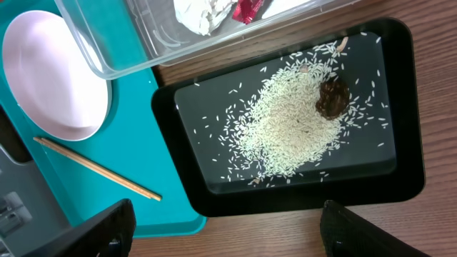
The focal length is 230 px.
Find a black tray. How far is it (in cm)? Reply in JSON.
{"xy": [376, 173], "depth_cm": 27.9}
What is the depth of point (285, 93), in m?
0.274
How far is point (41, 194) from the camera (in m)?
0.434
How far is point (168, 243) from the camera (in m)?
0.420
